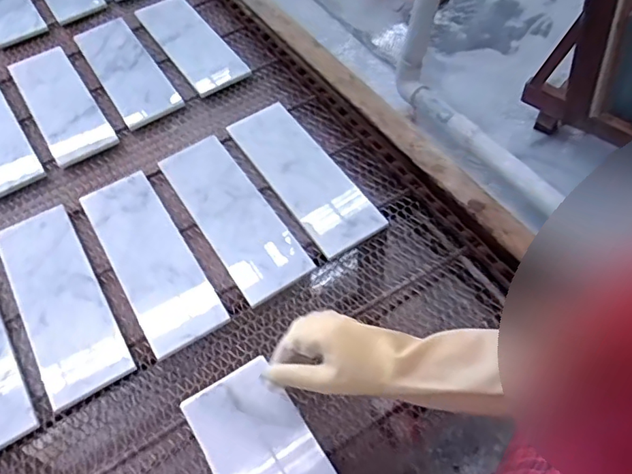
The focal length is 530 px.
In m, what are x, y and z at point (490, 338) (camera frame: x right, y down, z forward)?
(0.163, 0.095, 0.498)

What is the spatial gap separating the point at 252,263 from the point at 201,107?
38.7 cm

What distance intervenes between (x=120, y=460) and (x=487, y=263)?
0.54 meters

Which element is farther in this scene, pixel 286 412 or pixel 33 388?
pixel 33 388

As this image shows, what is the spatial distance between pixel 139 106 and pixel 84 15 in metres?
0.39

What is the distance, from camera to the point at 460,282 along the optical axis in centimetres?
73.2

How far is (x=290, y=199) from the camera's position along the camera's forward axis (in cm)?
82.4

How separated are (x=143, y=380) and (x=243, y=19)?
83.2cm

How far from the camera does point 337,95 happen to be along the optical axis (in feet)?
3.28

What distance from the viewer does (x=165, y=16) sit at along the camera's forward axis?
1.16 metres

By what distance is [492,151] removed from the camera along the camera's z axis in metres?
2.02

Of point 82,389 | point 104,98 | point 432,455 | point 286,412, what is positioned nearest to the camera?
point 286,412

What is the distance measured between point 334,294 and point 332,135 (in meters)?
0.32

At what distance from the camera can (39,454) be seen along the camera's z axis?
636 millimetres

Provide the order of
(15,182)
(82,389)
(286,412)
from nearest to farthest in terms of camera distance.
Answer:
(286,412) → (82,389) → (15,182)

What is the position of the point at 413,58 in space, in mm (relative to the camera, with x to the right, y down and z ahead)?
(419, -767, 2292)

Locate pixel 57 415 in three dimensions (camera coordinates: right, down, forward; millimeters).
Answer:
(-320, 221, 660)

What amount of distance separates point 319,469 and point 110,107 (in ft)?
2.49

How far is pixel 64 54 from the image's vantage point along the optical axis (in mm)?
1098

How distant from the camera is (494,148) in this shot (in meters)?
2.02

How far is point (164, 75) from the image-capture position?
1.04 meters

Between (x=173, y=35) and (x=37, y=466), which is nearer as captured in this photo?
(x=37, y=466)

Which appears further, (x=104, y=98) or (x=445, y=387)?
(x=104, y=98)
